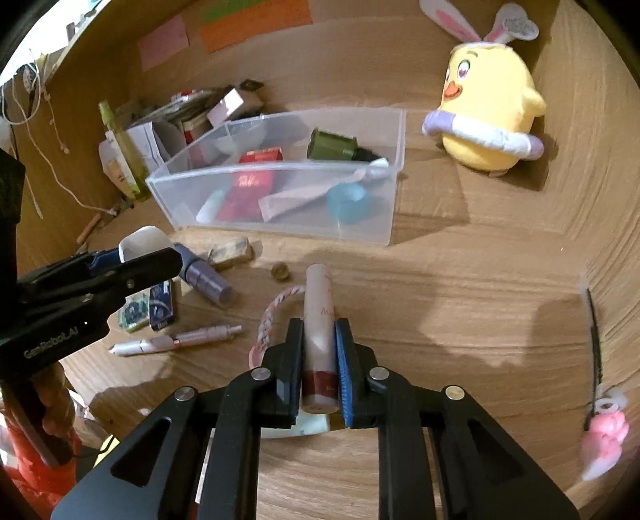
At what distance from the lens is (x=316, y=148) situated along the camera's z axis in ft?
0.866

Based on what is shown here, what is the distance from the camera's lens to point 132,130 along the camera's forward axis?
284 mm

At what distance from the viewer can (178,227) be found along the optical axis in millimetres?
272

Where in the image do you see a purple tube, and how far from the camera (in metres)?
(208, 280), 0.177 metres

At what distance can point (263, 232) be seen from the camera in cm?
23.4

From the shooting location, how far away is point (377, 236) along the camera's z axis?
7.51 inches

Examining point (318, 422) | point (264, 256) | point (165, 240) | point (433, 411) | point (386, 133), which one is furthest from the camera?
point (386, 133)

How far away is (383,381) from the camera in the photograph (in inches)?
2.83

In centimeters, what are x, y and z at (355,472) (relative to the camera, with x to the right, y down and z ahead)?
(2.1, 10.7, 9.4)

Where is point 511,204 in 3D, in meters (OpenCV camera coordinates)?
(0.218, -0.068, 0.205)

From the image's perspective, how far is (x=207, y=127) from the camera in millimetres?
350

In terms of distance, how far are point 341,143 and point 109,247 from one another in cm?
37.9

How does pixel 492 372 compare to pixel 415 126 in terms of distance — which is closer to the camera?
pixel 492 372

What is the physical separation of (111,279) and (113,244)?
0.308 m

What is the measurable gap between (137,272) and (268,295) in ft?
0.325

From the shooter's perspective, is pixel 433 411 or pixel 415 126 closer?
pixel 433 411

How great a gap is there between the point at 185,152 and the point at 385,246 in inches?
10.17

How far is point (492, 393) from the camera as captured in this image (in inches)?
4.10
